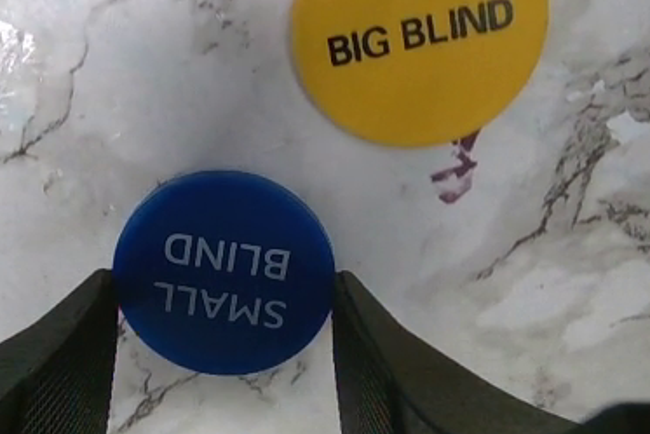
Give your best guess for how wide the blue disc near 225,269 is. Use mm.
Approx. 47 millimeters.
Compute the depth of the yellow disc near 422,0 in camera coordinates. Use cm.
Approx. 12.7 centimeters.
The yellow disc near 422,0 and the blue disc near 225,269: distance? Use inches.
Approx. 2.6 inches.
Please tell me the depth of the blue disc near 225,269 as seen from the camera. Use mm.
Approx. 145 millimeters.
